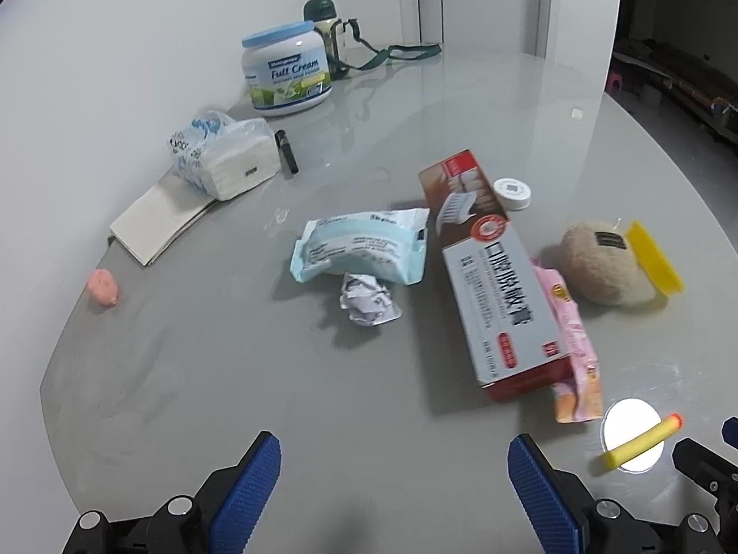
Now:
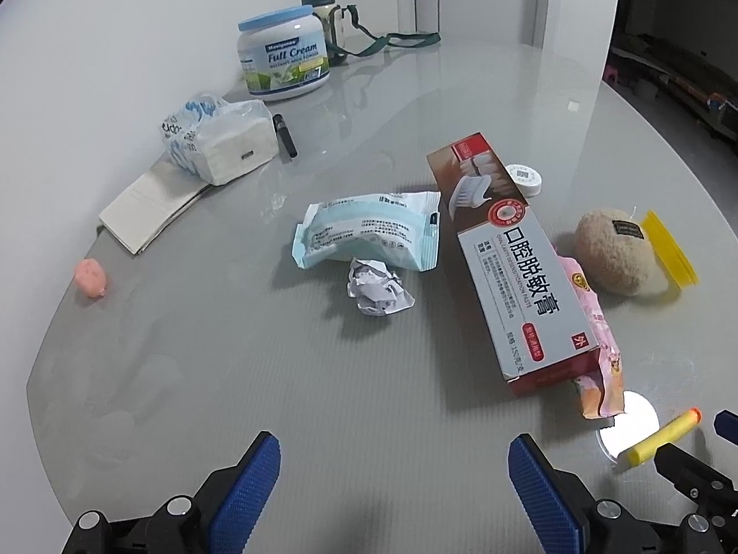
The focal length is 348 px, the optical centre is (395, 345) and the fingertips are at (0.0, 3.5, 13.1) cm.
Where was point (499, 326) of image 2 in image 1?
[477, 336]
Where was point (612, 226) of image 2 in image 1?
[594, 237]
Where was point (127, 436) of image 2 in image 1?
[134, 436]
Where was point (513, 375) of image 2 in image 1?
[488, 381]
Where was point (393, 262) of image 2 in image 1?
[382, 276]
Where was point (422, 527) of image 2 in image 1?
[412, 526]
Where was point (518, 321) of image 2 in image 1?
[495, 331]
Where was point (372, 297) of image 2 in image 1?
[362, 309]
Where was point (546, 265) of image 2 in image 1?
[523, 278]
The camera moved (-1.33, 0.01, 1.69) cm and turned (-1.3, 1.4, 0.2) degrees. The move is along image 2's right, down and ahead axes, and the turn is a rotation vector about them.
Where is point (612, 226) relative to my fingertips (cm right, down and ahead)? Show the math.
In image 1: (594, 237)
Lens distortion: too large to triangulate
Estimated depth ~ 20.9 cm
Right of the camera ~ 16.0 cm
Down from the camera ~ -8.8 cm
From the fingertips = (right, down, depth) - fingertips = (16.0, -8.8, 20.9) - (0.0, 3.5, 13.1) = (16.0, -12.3, 7.8) cm
If I closed now, would that point be between the fingertips? no
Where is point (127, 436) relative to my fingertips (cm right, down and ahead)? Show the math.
In image 1: (134, 436)
Lens distortion: too large to triangulate
Estimated depth ~ 19.1 cm
Right of the camera ~ -19.5 cm
Down from the camera ~ 6.6 cm
From the fingertips = (right, down, depth) - fingertips = (-19.5, 6.6, 19.1) - (0.0, 3.5, 13.1) = (-19.5, 3.1, 6.0) cm
If I closed now, would that point be between the fingertips? no
